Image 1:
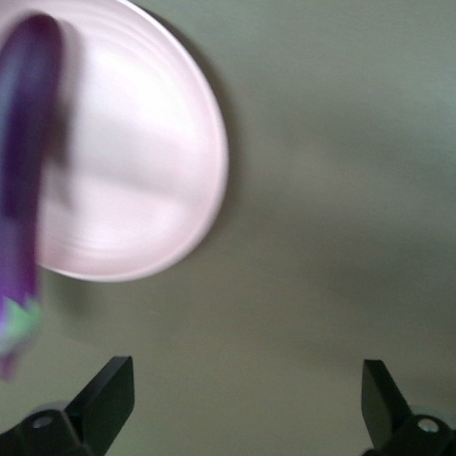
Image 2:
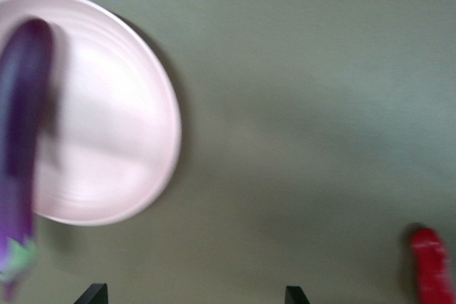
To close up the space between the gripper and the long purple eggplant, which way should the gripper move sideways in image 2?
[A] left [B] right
[A]
